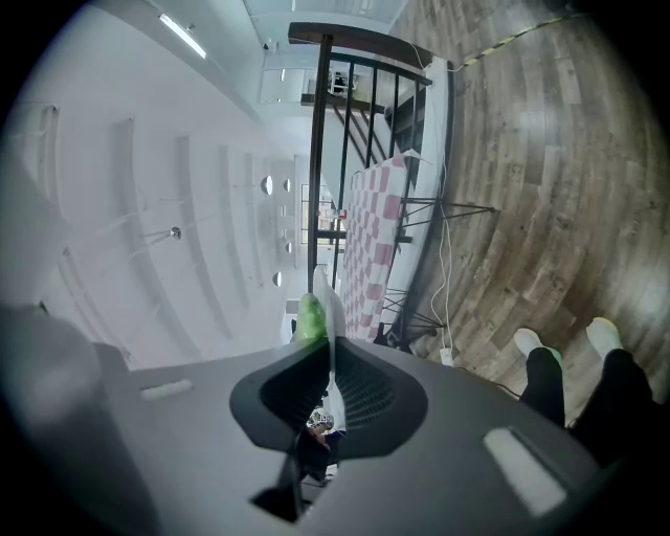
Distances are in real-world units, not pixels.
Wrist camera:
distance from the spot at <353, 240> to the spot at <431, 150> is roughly 1.16 meters
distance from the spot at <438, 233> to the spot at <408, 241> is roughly 0.31 meters
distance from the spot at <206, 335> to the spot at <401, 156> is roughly 4.86 meters
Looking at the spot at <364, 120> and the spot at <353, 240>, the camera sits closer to the spot at <353, 240>.
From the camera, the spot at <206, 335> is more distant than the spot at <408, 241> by 1.65 meters.
